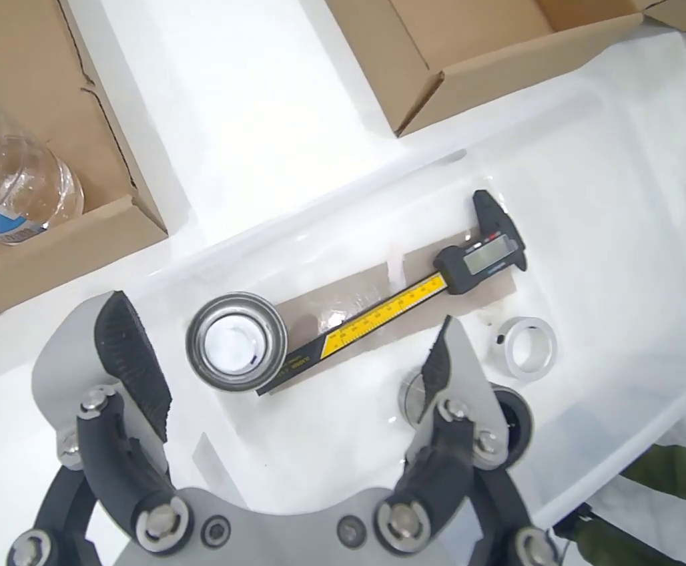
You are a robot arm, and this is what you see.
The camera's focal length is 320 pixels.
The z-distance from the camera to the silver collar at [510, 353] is 25.7 cm.
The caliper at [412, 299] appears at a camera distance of 24.6 cm.
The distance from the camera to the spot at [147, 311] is 20.3 cm.
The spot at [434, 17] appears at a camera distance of 28.9 cm.
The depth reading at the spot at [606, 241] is 31.7 cm.
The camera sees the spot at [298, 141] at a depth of 24.6 cm.
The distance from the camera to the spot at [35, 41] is 19.6 cm.
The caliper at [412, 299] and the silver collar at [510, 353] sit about 8.7 cm from each other.
